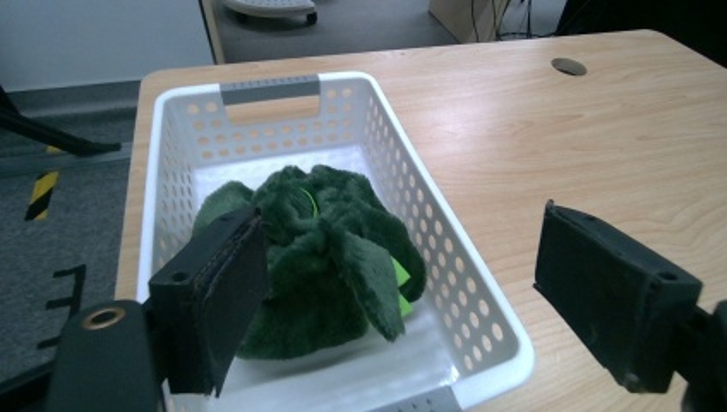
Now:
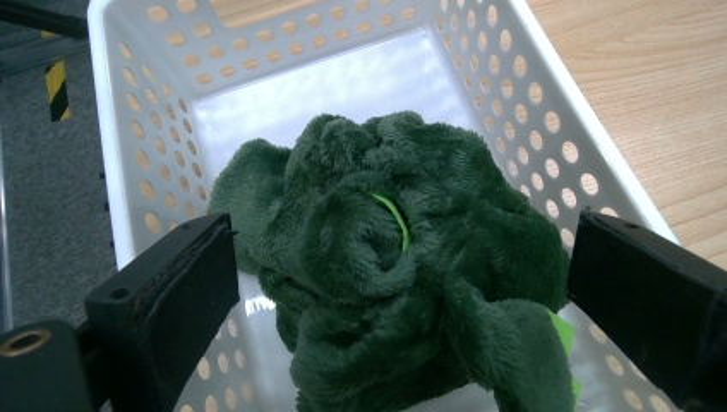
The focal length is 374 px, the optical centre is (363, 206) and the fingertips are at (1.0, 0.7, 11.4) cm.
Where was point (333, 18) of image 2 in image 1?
[298, 130]
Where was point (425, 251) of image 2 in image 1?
[325, 214]
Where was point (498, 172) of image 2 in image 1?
[371, 190]
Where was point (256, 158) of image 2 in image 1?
[235, 189]
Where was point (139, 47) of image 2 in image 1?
[176, 128]
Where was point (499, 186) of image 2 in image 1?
[371, 197]
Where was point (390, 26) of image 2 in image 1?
[333, 141]
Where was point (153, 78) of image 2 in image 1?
[178, 149]
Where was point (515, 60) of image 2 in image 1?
[396, 152]
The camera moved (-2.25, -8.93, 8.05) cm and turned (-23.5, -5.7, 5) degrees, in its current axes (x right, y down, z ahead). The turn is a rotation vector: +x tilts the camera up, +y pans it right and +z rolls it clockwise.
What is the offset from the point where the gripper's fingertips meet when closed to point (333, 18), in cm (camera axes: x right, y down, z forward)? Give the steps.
Match in image 1: (298, 130)
Lens distortion: small
Corrected for the turn = (298, 130) rotated by (23.5, 5.7, -5) degrees = (313, -47)
Shift in y = -47 - 18 = -65 px
Pixels from centre = -47 - 206 = -253 px
Depth = (focal length × move down - pixels from centre × move ahead) / shift = (374 × (-8.93) - (-253) × 8.05) / (-65) = (-3339.82 - (-2036.65)) / (-65) = -1303.17 / (-65) = 20.0 cm
Right of the camera = (x - centre x) × depth / focal length = (333 - 363) × 20.0 / 374 = -1.6 cm
Down from the camera = (y - centre y) × depth / focal length = (18 - 206) × 20.0 / 374 = -10.1 cm
From the fingertips = (right, down, depth) - fingertips = (-1.6, -10.1, 20.0) - (1.0, 0.7, 11.4) = (-2.6, -10.8, 8.6) cm
Is that point where the fingertips would close? no
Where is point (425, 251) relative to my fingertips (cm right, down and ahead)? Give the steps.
Match in image 1: (325, 214)
Lens distortion: small
Corrected for the turn = (325, 214) rotated by (23.5, 5.7, -5) degrees = (355, 55)
Shift in y = 55 - 251 = -196 px
Pixels from centre = 55 - 206 = -151 px
Depth = (focal length × move down - pixels from centre × move ahead) / shift = (374 × (-8.93) - (-151) × 8.05) / (-196) = (-3339.82 - (-1215.55)) / (-196) = -2124.27 / (-196) = 10.8 cm
Right of the camera = (x - centre x) × depth / focal length = (425 - 363) × 10.8 / 374 = 1.8 cm
Down from the camera = (y - centre y) × depth / focal length = (251 - 206) × 10.8 / 374 = 1.3 cm
From the fingertips = (right, down, depth) - fingertips = (1.8, 1.3, 10.8) - (1.0, 0.7, 11.4) = (0.8, 0.6, -0.6) cm
Is that point where the fingertips would close? yes
